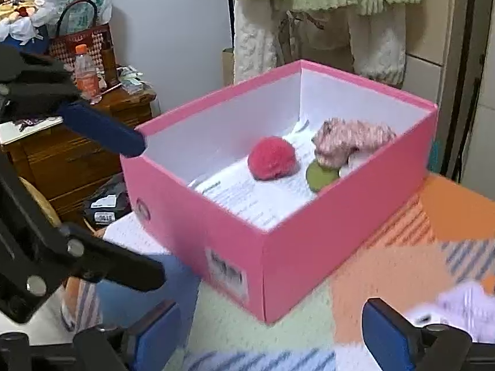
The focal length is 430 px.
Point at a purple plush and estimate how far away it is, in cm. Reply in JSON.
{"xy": [471, 302], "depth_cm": 31.1}
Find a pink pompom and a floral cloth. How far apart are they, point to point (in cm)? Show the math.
Pink pompom: at (272, 157), depth ≈ 50.1 cm
Floral cloth: at (351, 139), depth ≈ 42.8 cm
Difference across the image ≈ 8.0 cm
Depth difference = 50.1 − 42.8 = 7.3 cm
Total distance = √(difference across the image² + depth difference²) = √(8.0² + 7.3²) = 10.8 cm
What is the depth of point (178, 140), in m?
0.453
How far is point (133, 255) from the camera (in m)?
0.169
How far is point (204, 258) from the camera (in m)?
0.367
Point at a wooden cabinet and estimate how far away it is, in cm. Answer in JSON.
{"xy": [68, 157], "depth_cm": 109.9}
